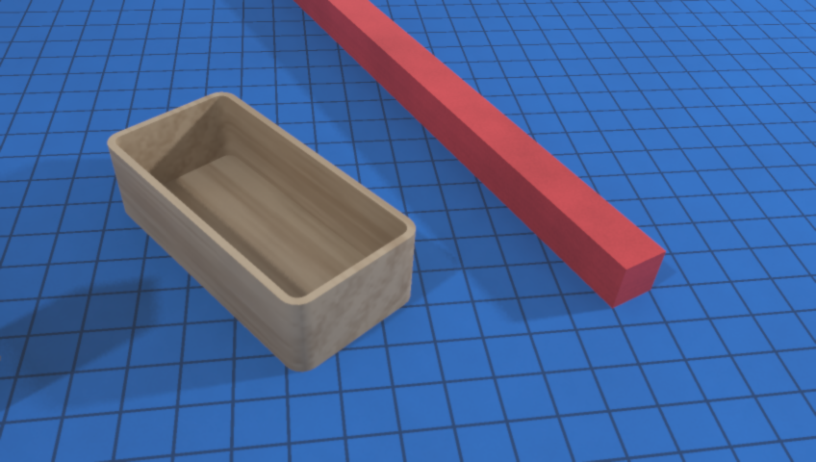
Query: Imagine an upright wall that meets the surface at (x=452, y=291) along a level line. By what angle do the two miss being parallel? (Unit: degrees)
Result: 90
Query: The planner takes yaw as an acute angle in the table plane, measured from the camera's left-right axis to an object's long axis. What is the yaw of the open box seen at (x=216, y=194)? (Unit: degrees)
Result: 45
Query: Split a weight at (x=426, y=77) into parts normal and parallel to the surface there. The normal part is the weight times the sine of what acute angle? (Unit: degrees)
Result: 90
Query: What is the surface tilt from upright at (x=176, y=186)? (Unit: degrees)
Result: 90
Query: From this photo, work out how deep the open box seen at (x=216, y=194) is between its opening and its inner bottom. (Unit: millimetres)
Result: 27
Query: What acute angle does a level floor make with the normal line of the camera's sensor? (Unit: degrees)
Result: 42
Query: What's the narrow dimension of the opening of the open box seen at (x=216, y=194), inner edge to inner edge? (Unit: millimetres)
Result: 45
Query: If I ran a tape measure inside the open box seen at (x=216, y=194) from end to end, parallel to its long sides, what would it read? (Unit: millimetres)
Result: 99
